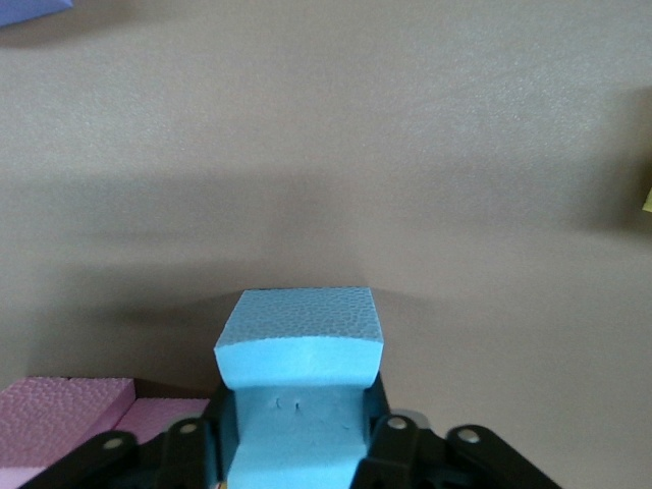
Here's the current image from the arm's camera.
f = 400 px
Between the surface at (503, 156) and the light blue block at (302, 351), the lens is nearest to the light blue block at (302, 351).
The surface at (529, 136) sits 172mm from the camera.
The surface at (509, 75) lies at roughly 166mm from the camera.
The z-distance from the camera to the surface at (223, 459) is 124mm.
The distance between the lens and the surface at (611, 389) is 198mm.
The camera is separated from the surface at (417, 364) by 198mm.
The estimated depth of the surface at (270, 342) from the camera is 131mm.
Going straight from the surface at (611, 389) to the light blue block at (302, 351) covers 170mm.
